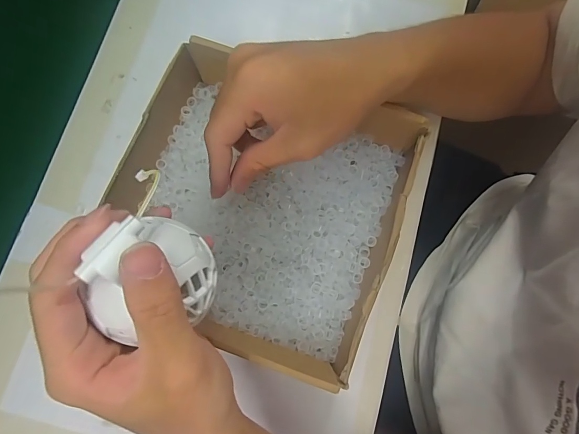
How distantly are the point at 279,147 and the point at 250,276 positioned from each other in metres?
0.119

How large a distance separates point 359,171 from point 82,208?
24.5 centimetres

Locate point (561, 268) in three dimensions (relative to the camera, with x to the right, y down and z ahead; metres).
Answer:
(0.201, 0.038, 0.263)

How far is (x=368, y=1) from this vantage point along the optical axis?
36.5 centimetres

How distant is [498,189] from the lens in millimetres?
458

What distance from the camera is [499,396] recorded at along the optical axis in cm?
28.8

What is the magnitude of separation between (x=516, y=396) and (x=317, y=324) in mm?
164

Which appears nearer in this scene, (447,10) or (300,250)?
(300,250)

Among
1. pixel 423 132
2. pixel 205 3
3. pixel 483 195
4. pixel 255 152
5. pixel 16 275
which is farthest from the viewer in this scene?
pixel 483 195

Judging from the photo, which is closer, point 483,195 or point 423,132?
point 423,132

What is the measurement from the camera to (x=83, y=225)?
14.0 centimetres

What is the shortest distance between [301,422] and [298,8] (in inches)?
15.58

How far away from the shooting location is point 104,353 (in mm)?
162

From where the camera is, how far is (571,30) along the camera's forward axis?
274mm

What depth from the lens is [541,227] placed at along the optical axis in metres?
0.308

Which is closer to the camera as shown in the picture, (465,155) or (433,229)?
(433,229)

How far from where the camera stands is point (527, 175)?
45.5 cm

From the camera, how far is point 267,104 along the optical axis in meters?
0.200

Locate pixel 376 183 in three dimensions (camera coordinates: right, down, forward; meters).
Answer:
(0.075, -0.029, 0.307)

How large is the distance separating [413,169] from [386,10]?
208mm

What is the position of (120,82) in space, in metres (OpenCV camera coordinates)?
(-0.161, -0.129, 0.341)

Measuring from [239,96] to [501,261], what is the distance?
11.93 inches

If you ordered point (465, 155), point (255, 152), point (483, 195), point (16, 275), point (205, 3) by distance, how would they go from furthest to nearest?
point (465, 155) > point (483, 195) > point (205, 3) > point (16, 275) > point (255, 152)
